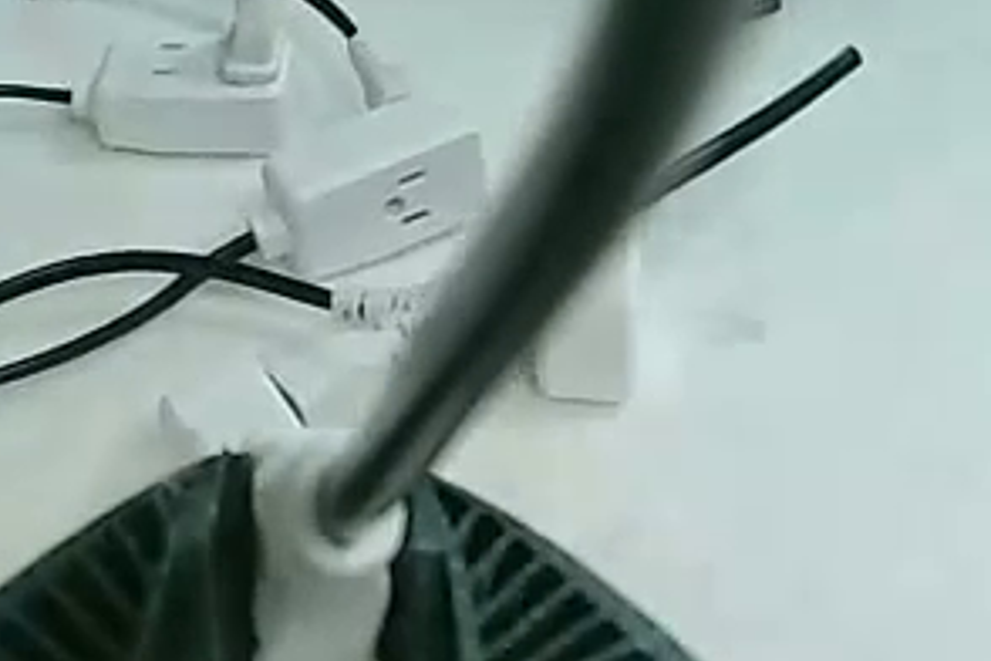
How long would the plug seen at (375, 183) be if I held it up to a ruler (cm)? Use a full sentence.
The span of the plug seen at (375, 183) along its longest direction is 5.4cm.
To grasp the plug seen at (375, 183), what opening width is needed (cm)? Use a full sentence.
The real width of the plug seen at (375, 183) is roughly 3.3cm.
